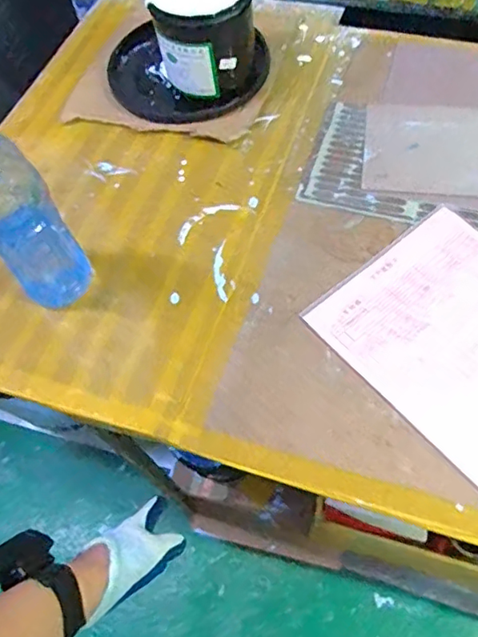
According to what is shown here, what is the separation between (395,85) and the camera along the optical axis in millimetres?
713

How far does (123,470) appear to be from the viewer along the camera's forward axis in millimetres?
1347

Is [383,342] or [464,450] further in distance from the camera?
[383,342]

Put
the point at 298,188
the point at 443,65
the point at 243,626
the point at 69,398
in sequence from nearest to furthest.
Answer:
the point at 69,398 → the point at 298,188 → the point at 443,65 → the point at 243,626

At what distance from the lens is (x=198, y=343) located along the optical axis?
1.768 feet

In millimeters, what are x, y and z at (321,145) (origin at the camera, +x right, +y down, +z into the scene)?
(101, -212, 671)

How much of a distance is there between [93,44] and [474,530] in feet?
2.660

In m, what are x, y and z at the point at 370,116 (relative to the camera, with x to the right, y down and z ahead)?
(0.165, -0.254, 0.688)

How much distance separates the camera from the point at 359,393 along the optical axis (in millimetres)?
499

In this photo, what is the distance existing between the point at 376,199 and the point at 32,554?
504mm

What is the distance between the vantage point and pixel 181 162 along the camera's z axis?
669 millimetres

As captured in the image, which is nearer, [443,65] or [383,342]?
[383,342]

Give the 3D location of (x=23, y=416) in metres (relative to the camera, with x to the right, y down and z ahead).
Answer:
(-0.529, 0.242, 1.356)

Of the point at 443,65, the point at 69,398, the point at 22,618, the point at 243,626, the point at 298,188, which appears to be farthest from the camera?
the point at 243,626

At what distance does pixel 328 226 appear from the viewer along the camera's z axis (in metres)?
0.603

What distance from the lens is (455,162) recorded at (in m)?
0.631

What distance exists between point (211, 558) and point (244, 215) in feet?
2.882

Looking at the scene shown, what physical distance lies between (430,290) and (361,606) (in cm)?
87.9

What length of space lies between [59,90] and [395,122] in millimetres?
458

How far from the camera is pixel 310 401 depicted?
0.500 m

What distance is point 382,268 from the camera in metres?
0.573

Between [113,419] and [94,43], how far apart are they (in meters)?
0.604
